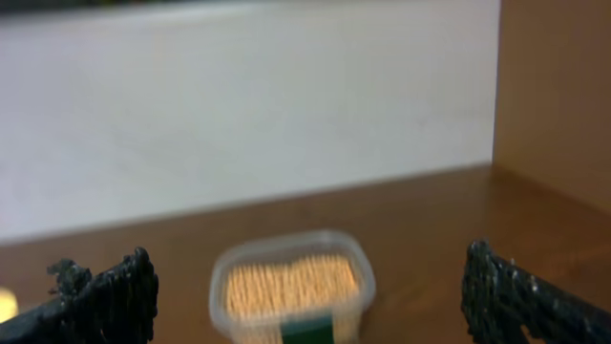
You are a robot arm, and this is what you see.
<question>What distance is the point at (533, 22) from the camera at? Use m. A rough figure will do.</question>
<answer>The camera is 0.54 metres from the point at (533, 22).</answer>
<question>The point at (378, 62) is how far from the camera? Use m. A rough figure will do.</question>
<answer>Roughly 0.59 metres.</answer>
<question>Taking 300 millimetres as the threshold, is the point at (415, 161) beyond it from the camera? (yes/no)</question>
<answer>yes</answer>
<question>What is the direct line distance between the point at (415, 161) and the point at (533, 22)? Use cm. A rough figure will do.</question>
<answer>About 32 centimetres apart.</answer>
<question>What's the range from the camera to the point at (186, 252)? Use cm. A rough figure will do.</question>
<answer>It's 49 centimetres away.</answer>
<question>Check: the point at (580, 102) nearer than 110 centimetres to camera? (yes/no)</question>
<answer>yes</answer>
